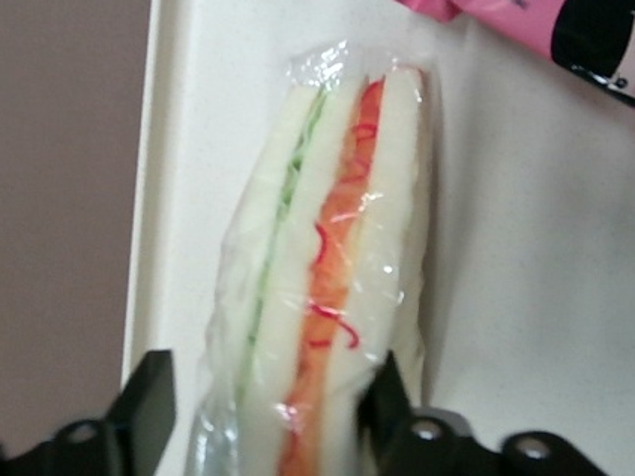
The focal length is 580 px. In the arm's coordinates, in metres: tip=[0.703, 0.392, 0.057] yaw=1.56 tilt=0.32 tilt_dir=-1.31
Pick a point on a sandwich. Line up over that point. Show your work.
Sandwich: at (328, 308)
Spot straight below the gripper: (273, 372)
Error right in the picture ≈ 0.018 m
Error up in the picture ≈ 0.025 m
Picture right, in the arm's axes = (cos(yaw), sin(yaw)) = (cos(1.56), sin(1.56)) = (0.011, 1.000)
Picture up, in the arm's axes = (-sin(yaw), cos(yaw)) = (-1.000, 0.011)
Move = error right * picture right + error up * picture up = 0.018 * (0.011, 1.000) + 0.025 * (-1.000, 0.011) = (-0.025, 0.018) m
Goal = tip + move = (0.703, 0.392) + (-0.025, 0.018) = (0.678, 0.410) m
Length of the move = sqrt((-0.025)^2 + 0.018^2) = 0.031 m
Already lined up (within 0.02 m)? 0.031 >= 0.02, so no
